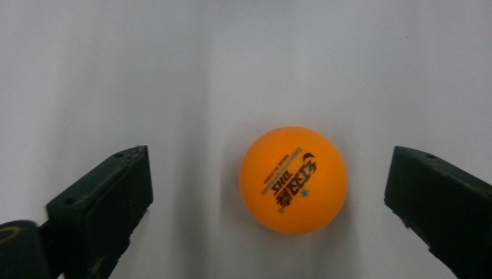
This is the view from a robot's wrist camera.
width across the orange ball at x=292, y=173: 4 centimeters
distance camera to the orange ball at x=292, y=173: 8 centimeters
